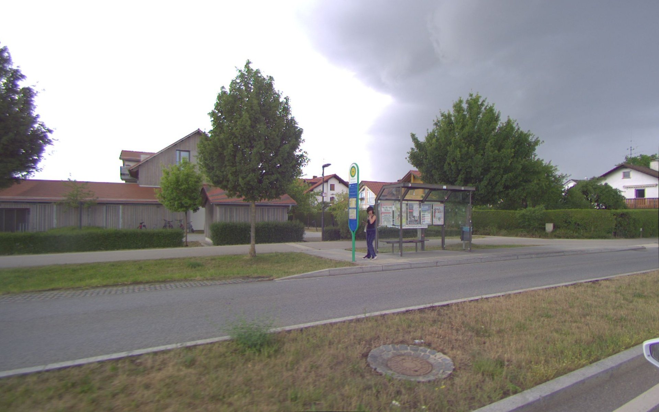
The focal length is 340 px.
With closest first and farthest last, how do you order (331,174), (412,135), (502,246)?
1. (502,246)
2. (412,135)
3. (331,174)

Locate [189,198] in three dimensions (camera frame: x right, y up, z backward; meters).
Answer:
(-8.21, 0.53, -19.44)

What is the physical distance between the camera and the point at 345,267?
29.7 feet

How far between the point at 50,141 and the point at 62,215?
22.3 meters

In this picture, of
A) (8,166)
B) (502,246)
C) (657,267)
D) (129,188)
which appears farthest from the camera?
(129,188)

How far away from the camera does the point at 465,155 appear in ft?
49.2

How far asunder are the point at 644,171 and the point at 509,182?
4260 cm

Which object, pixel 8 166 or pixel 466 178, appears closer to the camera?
pixel 8 166

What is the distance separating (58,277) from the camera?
9.00 m

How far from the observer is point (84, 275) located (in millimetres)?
8748

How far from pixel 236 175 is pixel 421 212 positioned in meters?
7.75

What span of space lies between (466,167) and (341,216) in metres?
7.64

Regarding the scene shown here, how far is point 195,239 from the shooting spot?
74.4ft

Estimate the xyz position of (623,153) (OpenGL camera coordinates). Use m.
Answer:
(50.32, 9.12, -58.34)

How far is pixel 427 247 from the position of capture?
592 inches

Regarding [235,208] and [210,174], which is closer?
[210,174]

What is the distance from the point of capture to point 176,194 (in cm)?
1910

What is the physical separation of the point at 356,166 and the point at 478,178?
7876 mm

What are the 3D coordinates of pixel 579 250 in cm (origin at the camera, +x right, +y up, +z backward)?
(1096, -179, -1497)

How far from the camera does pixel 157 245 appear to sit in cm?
1560

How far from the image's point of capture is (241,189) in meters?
11.5

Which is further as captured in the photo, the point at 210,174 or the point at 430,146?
the point at 430,146

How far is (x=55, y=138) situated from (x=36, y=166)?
991 millimetres
